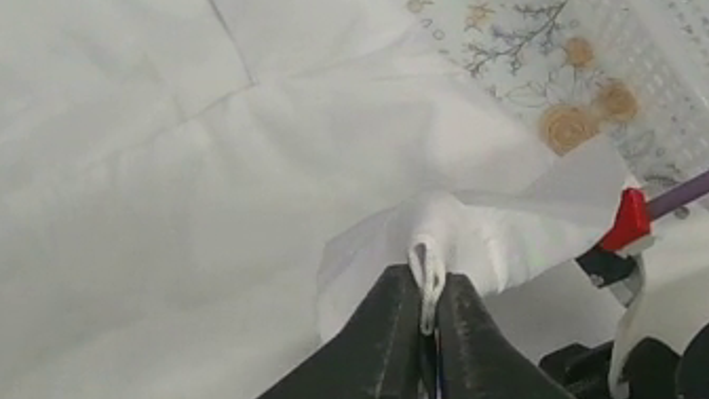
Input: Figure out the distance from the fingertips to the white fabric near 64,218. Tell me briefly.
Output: From the end effector fingertips to the white fabric near 64,218 it is 32.4 cm.
